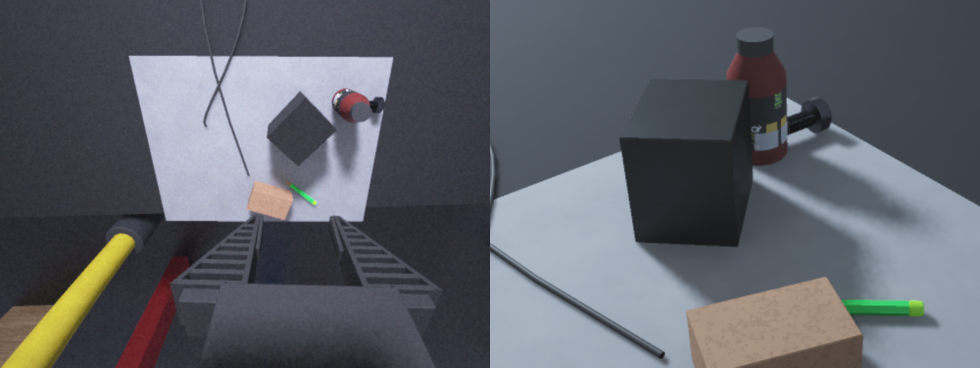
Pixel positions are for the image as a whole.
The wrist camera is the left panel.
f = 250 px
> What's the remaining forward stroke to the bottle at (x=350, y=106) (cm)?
28.4 cm along the approach axis.
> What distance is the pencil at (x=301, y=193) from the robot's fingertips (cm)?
Around 41.2 cm to the pencil at (x=301, y=193).
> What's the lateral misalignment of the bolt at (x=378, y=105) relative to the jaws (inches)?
6.6 in to the right, approximately.
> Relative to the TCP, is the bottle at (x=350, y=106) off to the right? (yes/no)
Yes.
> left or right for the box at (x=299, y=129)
Confirmed: right.
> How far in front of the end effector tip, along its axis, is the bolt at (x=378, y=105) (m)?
The bolt at (x=378, y=105): 0.350 m.
